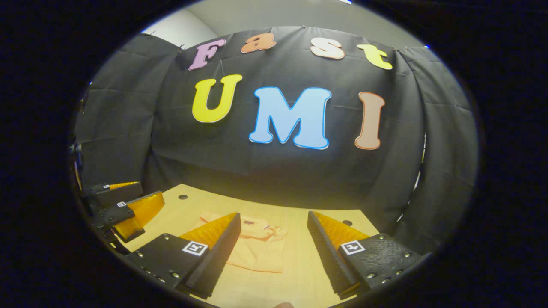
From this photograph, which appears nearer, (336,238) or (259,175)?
(336,238)

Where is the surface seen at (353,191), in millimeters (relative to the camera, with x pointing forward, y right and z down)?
(591, 404, 190)

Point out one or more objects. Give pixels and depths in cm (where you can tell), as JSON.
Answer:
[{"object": "shirt", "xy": [257, 253], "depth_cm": 31.8}, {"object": "table", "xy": [299, 265]}]

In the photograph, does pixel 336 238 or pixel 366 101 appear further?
pixel 366 101

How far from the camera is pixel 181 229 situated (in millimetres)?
351

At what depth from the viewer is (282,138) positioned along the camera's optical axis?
0.584m

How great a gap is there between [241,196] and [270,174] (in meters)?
0.217

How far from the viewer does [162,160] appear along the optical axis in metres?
0.708

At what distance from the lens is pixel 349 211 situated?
0.597 m

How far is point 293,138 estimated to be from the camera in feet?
1.895

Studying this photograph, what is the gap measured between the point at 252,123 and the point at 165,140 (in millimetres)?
615

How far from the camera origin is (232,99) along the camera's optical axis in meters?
0.597

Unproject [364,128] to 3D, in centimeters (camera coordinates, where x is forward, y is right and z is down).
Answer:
(50.6, 40.7, -15.0)

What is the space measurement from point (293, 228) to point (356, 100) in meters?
0.692

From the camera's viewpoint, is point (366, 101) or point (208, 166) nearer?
point (366, 101)

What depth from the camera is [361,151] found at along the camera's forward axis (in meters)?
0.537

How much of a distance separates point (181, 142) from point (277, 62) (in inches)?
29.05

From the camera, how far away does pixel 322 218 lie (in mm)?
124
